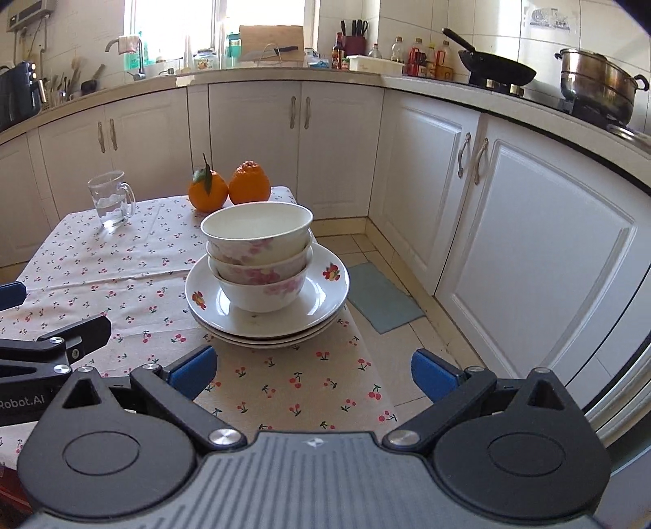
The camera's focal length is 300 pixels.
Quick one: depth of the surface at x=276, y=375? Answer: 280 millimeters
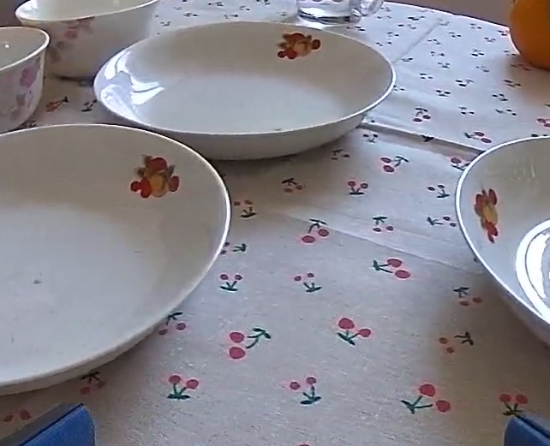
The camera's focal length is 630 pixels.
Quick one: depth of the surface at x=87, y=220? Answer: 294 millimeters
